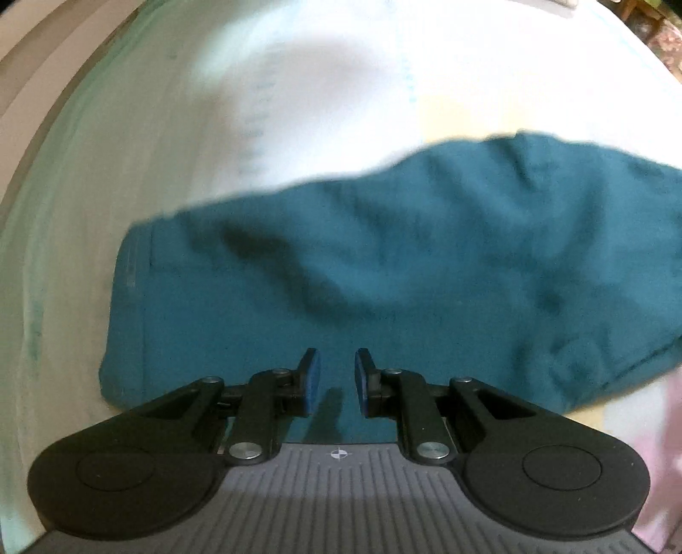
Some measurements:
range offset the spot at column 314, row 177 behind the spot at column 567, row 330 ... 7.3 cm
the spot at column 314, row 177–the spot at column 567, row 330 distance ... 22.5 cm
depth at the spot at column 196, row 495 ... 4.5 cm
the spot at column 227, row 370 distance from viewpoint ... 19.5 cm
